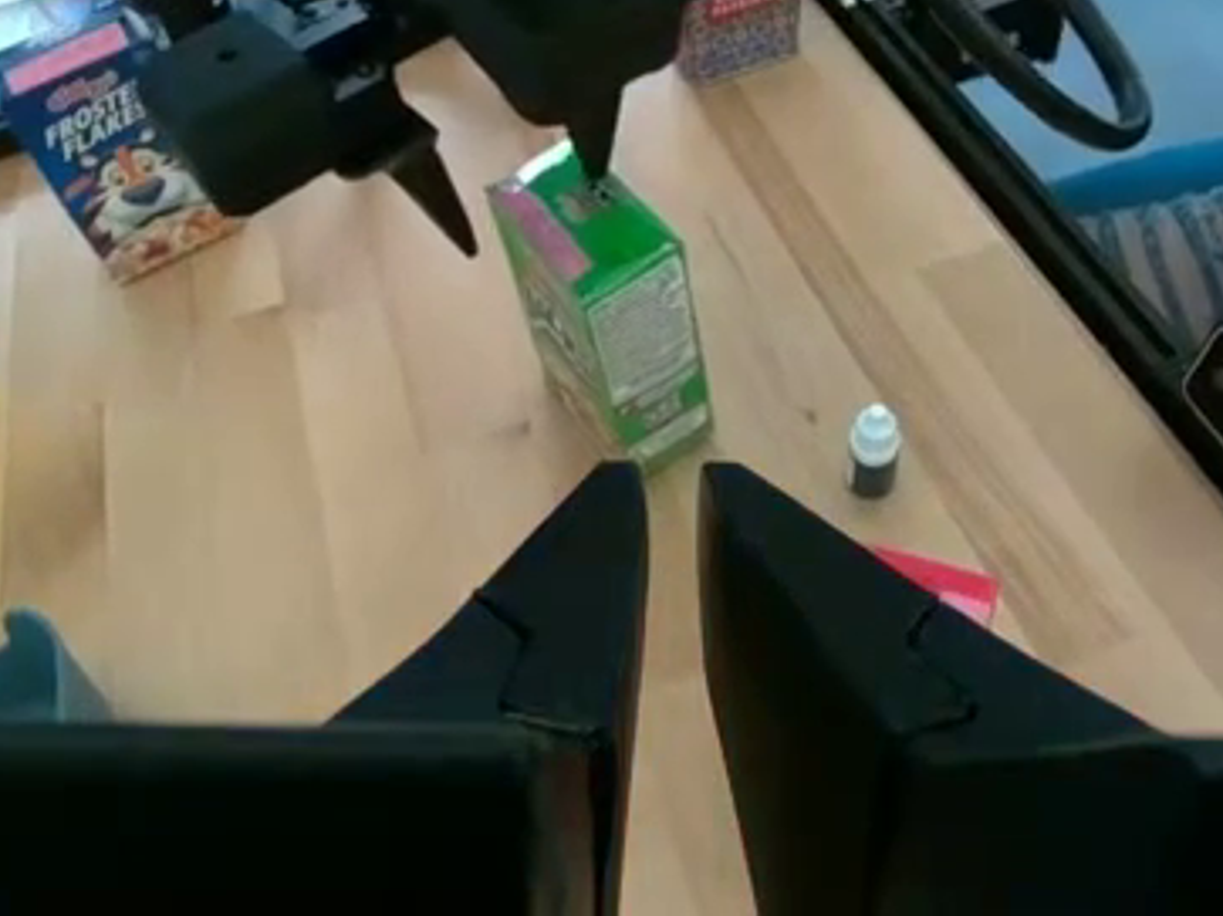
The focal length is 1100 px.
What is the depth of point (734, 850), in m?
0.355
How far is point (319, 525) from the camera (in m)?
0.457
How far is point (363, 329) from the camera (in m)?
0.523
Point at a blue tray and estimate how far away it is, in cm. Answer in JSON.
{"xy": [15, 684], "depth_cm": 40.6}
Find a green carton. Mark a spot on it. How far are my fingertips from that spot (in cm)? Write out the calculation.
Where the fingertips would meet: pixel (662, 510), depth ≈ 11.0 cm
Green carton: pixel (592, 245), depth ≈ 36.5 cm
Ahead = object depth − fingertip depth = 36.5 − 11.0 = 25.5 cm
Right of the fingertips ≈ 0.1 cm
Down from the fingertips ≈ -4.3 cm
Distance = √(ahead² + right² + down²) = √(25.5² + 0.1² + (-4.3)²) = 25.9 cm
